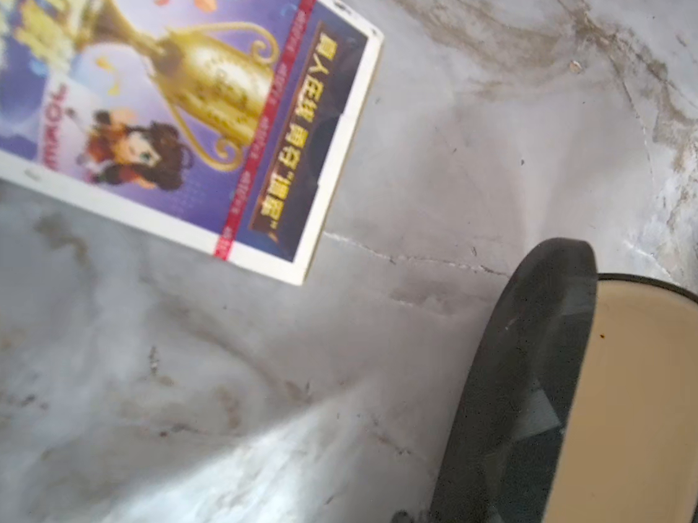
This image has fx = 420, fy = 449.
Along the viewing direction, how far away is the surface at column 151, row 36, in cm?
roughly 9.8 centimeters
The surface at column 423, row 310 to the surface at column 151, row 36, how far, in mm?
roughly 88 millimeters
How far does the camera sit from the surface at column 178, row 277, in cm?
roughly 10.2 centimeters
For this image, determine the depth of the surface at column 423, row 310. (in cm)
roughly 12.3 centimeters
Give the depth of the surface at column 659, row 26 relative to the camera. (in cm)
roughly 15.4 centimeters
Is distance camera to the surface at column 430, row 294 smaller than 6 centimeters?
no
